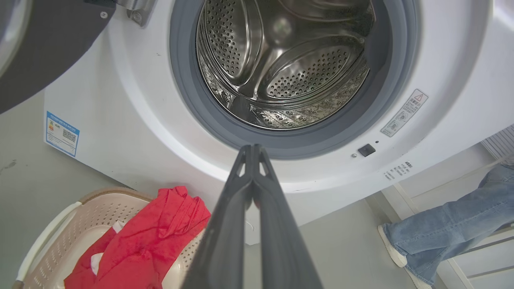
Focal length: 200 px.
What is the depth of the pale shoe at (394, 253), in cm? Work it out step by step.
Physical span ~ 29.6 cm
Endpoints: (378, 231), (404, 266)
Span in the image = sqrt((404 - 378)**2 + (266 - 231)**2) = 44 px
Depth = focal length * physical span / span in the image = 200 * 29.6 / 44 = 134.5 cm
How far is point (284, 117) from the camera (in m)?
0.688
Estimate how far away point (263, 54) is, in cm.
63.2
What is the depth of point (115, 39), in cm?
27.4
